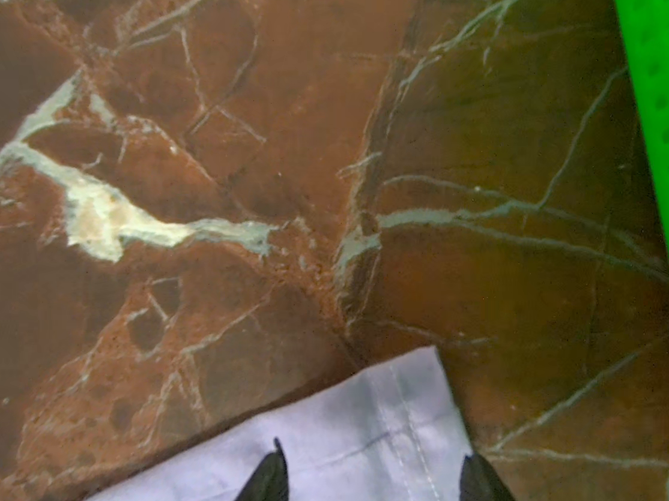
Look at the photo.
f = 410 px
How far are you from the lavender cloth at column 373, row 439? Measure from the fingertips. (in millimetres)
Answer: 25 mm in a straight line.
